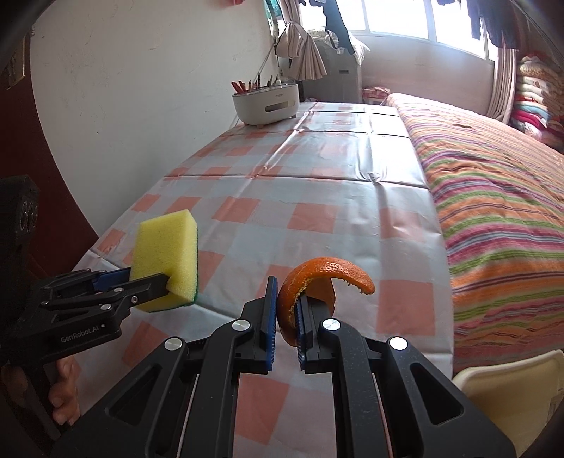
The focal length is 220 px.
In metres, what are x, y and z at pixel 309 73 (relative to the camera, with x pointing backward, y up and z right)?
(-1.346, 1.211, 0.202)

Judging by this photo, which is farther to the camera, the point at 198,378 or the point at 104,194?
the point at 104,194

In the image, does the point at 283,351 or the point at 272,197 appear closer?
the point at 283,351

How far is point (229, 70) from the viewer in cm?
83.7

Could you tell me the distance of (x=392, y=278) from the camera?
18.8 cm

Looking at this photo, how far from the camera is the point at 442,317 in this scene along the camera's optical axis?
0.475ft

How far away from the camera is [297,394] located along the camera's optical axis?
5.00 inches

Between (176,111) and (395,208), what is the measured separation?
77.7 cm

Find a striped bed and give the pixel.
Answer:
(493, 197)

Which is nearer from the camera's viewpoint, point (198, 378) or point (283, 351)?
point (198, 378)

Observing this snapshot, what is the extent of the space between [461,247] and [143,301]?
357 millimetres

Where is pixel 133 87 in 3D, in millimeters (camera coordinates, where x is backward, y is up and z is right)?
(-440, 448, -467)

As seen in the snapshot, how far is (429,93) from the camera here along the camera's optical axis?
166.6 cm

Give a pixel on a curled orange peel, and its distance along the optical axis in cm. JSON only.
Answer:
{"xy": [317, 285], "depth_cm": 11.2}

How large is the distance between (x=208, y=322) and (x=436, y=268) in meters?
0.23

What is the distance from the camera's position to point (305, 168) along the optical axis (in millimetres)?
372

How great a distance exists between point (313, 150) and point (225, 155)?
0.21 m

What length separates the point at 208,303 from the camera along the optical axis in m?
0.20

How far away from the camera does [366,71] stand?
1.80 meters
